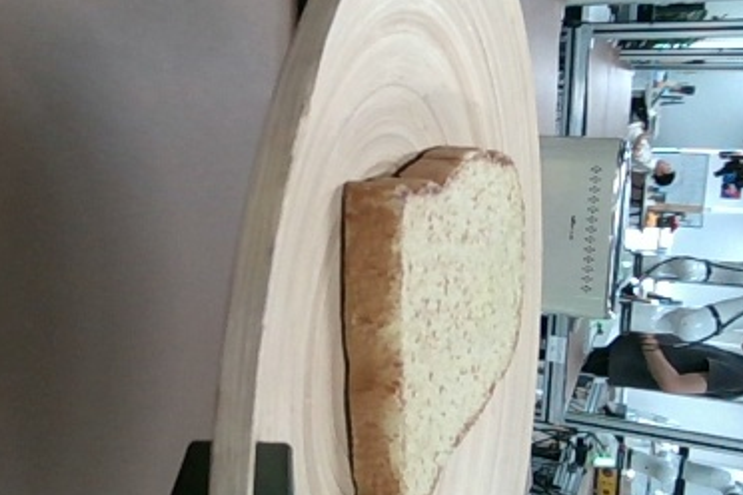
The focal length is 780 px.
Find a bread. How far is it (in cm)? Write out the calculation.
Position in the image: (432, 234)
Edge pixels: (433, 150), (433, 494)
Size in pixels = 494 − 150 = 344 px
Actual size ≈ 11.4 cm
Depth = focal length × actual size / size in pixels = 780 × 11.4 / 344 = 25.8 cm
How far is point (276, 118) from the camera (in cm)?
14.8
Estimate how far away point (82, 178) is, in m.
0.337
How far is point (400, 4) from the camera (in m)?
0.229
